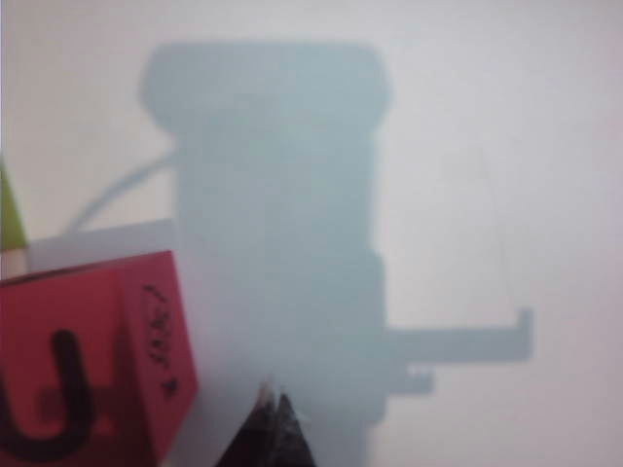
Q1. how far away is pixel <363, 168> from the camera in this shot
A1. 16.1 cm

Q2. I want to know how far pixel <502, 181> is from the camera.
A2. 16.4 cm

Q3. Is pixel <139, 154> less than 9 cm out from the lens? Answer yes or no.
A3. No

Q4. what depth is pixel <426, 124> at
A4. 16.1 cm

